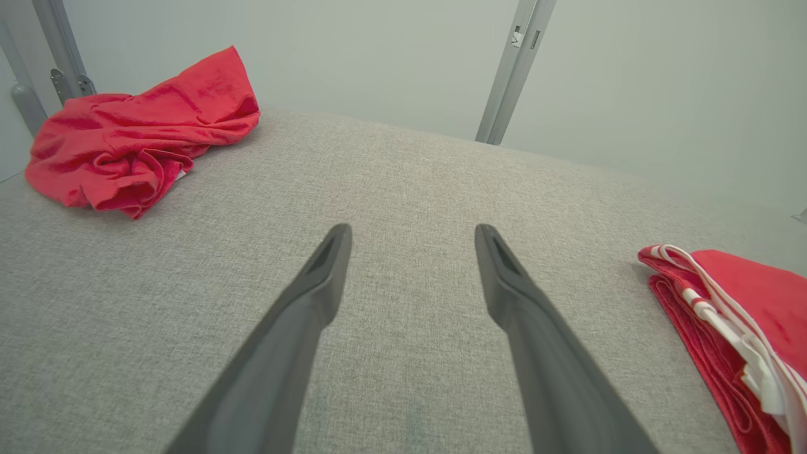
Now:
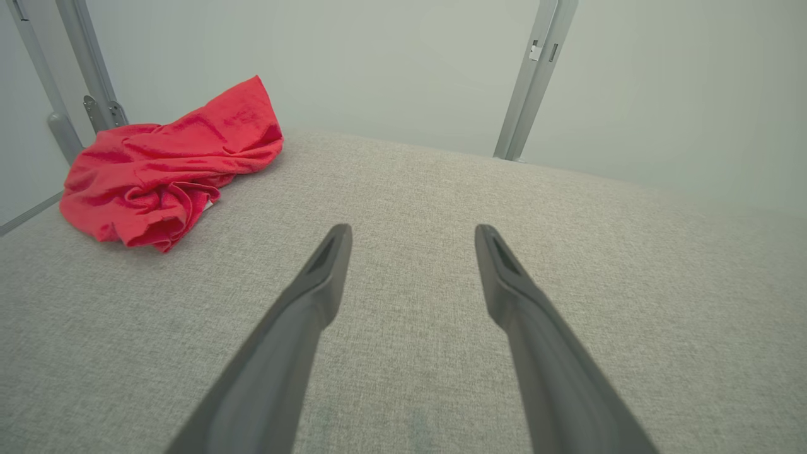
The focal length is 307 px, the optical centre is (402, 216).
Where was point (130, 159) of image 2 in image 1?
[99, 125]
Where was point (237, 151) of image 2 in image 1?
[211, 122]
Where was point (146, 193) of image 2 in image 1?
[116, 160]
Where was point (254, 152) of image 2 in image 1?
[229, 123]
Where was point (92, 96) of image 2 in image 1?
[60, 70]
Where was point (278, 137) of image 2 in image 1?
[255, 110]
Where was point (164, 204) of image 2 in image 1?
[134, 171]
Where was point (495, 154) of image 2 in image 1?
[478, 135]
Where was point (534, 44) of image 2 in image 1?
[517, 30]
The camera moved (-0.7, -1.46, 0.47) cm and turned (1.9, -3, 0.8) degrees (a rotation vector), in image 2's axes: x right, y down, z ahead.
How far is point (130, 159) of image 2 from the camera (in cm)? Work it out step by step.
Match in image 1: (99, 125)
Lens distortion: too large to triangulate
Depth by eye ≈ 25.6 cm
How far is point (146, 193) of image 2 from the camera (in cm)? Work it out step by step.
Match in image 1: (116, 160)
Lens distortion: too large to triangulate
Depth by eye ≈ 23.3 cm
